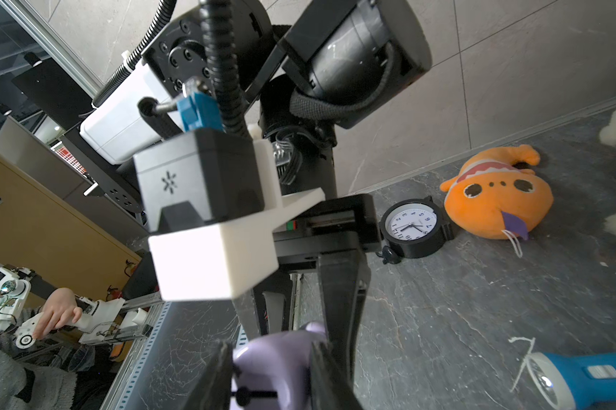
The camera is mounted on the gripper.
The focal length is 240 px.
What lateral offset do the fingertips have to make up to be aligned with the orange toy, in centimeters? Answer in a sentence.

That's 31.0 centimetres right.

The alarm clock: left or right of the hand? Answer in a sentence.

I'm going with right.

Robot, how far forward along the tool axis is the orange toy from your fingertips, in centimeters? Answer in a sentence.

That'd be 24.7 centimetres.

